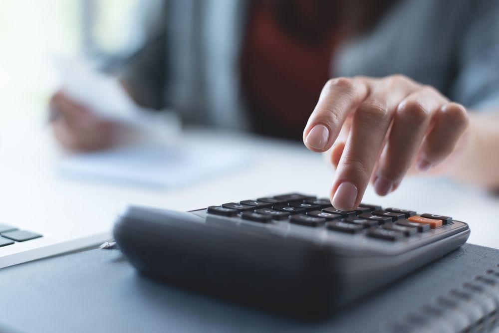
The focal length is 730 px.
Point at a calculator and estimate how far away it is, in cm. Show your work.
Pixel: (286, 250)
Edge pixels: (121, 250), (463, 243)
Span in the image = √((463 - 121)² + (250 - 243)²) = 342 px
Physical span ≈ 16.0 cm
Depth = focal length · physical span / span in the image = 730 · 16.0 / 342 = 34.2 cm
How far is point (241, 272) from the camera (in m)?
0.329
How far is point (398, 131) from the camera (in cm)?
45.5
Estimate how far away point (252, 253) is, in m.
0.328
